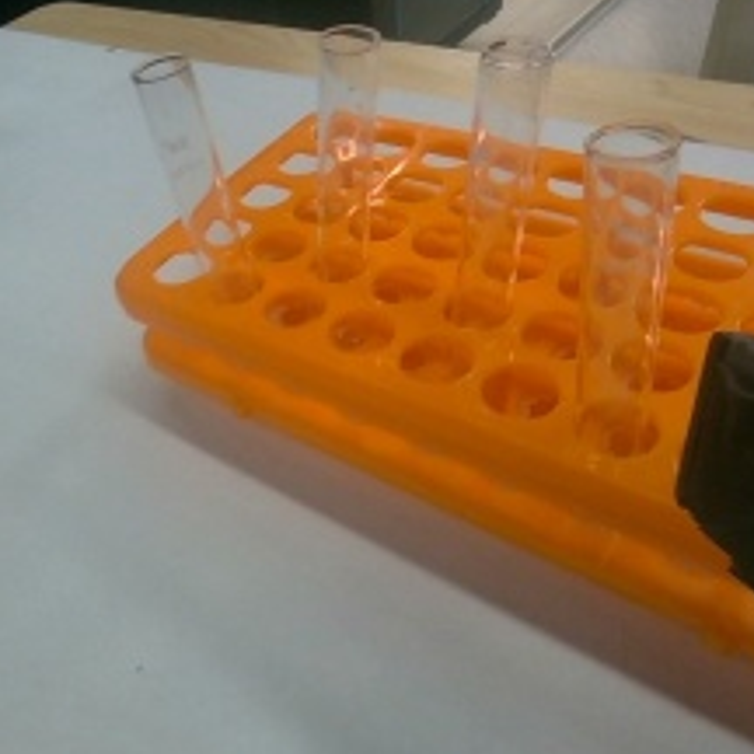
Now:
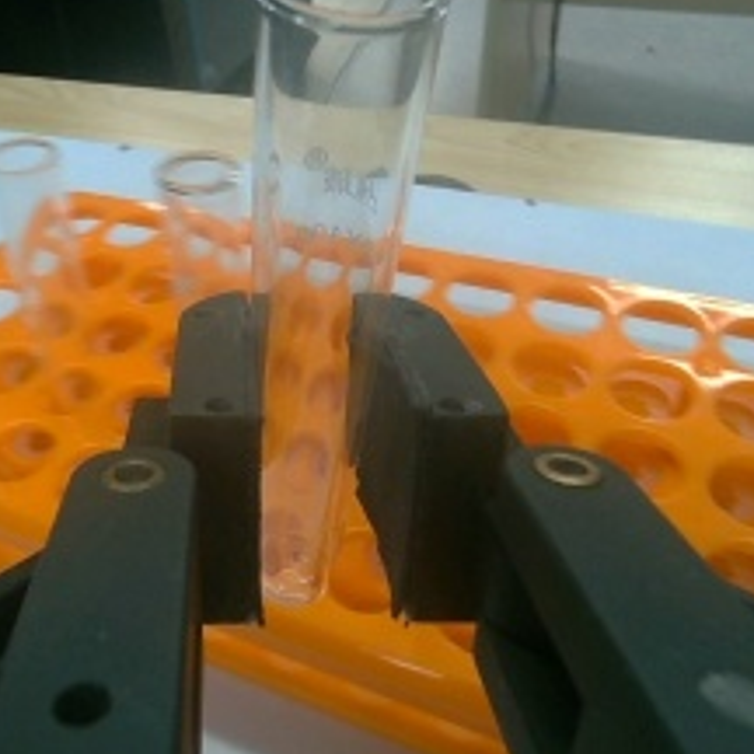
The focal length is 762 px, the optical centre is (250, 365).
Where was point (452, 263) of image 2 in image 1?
[706, 187]
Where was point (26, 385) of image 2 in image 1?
[296, 257]
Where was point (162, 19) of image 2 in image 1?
out of view
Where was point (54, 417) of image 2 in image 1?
[322, 282]
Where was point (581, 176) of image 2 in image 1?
out of view
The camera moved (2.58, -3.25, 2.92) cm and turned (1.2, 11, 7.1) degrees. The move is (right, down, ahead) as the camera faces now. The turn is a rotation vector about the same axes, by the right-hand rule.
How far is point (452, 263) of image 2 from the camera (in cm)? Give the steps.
Same point in image 1: (706, 187)
Lens distortion: small
With the camera's turn undone = (706, 187) rotated by (-1.2, -11, -7.1) degrees = (503, 177)
Shift in y = 177 - 263 = -86 px
Pixels from centre = 177 - 365 = -188 px
Depth = (focal length · move down - pixels from centre · move ahead) / shift = (762 · (-3.25) - (-188) · 2.92) / (-86) = (-2476.5 - (-548.96)) / (-86) = -1927.54 / (-86) = 22.4 cm
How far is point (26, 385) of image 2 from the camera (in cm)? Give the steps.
Same point in image 1: (296, 257)
Lens distortion: small
With the camera's turn undone = (296, 257) rotated by (-1.2, -11, -7.1) degrees = (137, 277)
Shift in x = 137 - 26 = 111 px
Pixels from centre = 137 - 250 = -113 px
Depth = (focal length · move right - pixels from centre · move ahead) / shift = (762 · 2.58 - (-113) · 2.92) / 111 = (1965.96 - (-329.96)) / 111 = 2295.92 / 111 = 20.7 cm
